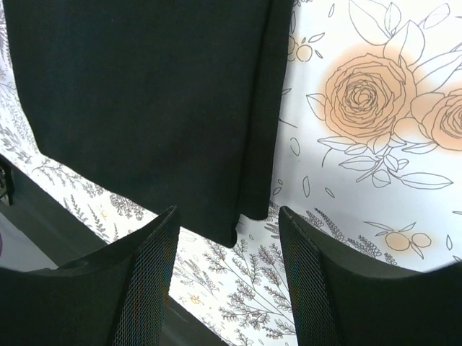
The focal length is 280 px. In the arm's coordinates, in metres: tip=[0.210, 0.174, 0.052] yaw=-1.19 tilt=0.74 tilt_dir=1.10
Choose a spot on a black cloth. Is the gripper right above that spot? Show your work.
Black cloth: at (153, 96)
Where the gripper would land: (258, 190)
Gap right in the picture ≈ -0.067 m
Gap up in the picture ≈ 0.056 m
Picture right, in the arm's axes = (cos(yaw), sin(yaw)) = (cos(-1.19), sin(-1.19)) = (0.372, -0.928)
Picture up, in the arm's axes = (-sin(yaw), cos(yaw)) = (0.928, 0.372)
Move = gap right × picture right + gap up × picture up = -0.067 × (0.372, -0.928) + 0.056 × (0.928, 0.372) = (0.027, 0.083) m
Goal = tip + move = (0.210, 0.174) + (0.027, 0.083) = (0.237, 0.257) m
Distance to move = √(0.027² + 0.083²) = 0.087 m
Lined up (within 0.02 m)? 0.087 ≥ 0.02, so no
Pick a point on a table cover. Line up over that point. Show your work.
Table cover: at (368, 158)
Where the gripper would land: (258, 190)
Gap right in the picture ≈ 0.059 m
Gap up in the picture ≈ 0.028 m
Picture right, in the arm's axes = (cos(yaw), sin(yaw)) = (cos(-1.19), sin(-1.19)) = (0.372, -0.928)
Picture up, in the arm's axes = (-sin(yaw), cos(yaw)) = (0.928, 0.372)
Move = gap right × picture right + gap up × picture up = 0.059 × (0.372, -0.928) + 0.028 × (0.928, 0.372) = (0.048, -0.044) m
Goal = tip + move = (0.210, 0.174) + (0.048, -0.044) = (0.258, 0.130) m
Distance to move = √(0.048² + (-0.044)²) = 0.065 m
Lined up before the move (within 0.02 m)? 0.065 ≥ 0.02, so no
